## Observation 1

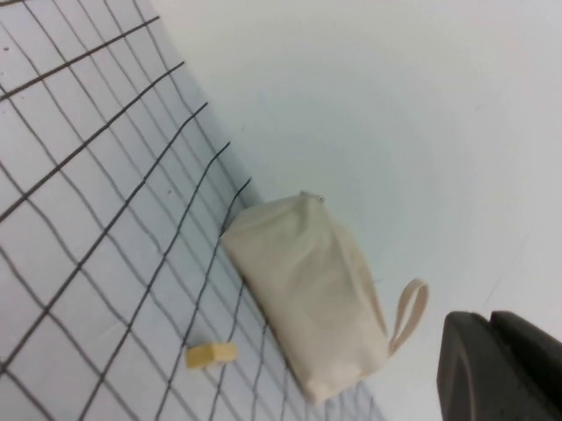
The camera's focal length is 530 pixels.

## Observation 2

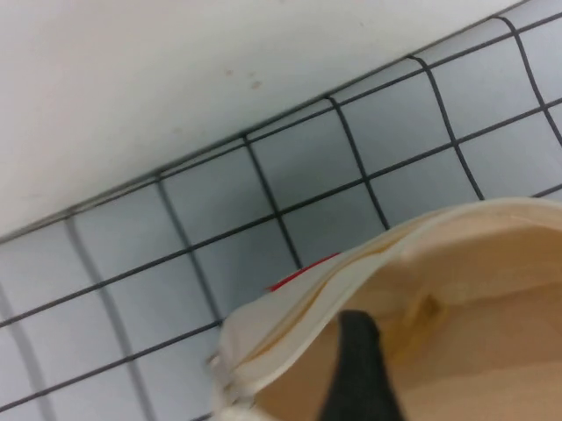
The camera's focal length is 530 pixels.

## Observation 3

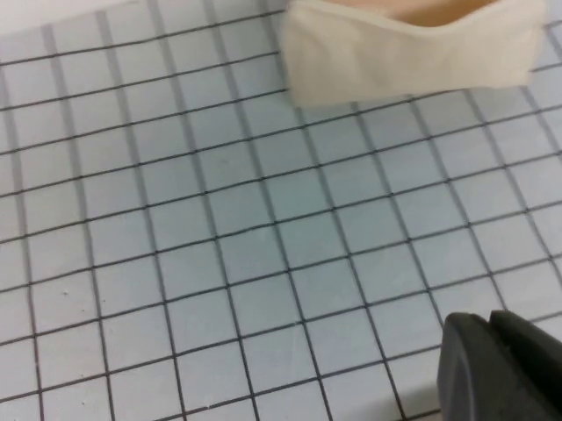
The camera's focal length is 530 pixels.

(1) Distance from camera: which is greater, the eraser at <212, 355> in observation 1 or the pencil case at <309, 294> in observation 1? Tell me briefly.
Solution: Probably the pencil case.
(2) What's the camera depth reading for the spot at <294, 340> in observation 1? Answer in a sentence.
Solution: I'd say 52.0 centimetres.
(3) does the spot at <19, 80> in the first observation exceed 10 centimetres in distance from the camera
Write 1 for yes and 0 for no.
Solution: 1
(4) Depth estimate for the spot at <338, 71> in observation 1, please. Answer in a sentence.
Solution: I'd say 57.8 centimetres.
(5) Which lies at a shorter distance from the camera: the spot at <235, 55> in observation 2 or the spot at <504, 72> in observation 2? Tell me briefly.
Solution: the spot at <235, 55> in observation 2
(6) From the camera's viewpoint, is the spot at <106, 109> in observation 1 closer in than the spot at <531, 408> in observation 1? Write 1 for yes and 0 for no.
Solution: 0
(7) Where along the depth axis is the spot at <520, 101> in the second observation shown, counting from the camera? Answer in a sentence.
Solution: The depth is 33.2 centimetres.
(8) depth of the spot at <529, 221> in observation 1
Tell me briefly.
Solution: 62.9 centimetres from the camera.
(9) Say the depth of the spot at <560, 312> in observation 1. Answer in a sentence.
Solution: The spot at <560, 312> in observation 1 sits about 67.6 centimetres away.
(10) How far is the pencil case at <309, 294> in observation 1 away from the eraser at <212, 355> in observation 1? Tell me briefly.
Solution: About 14.7 centimetres, straight-line.
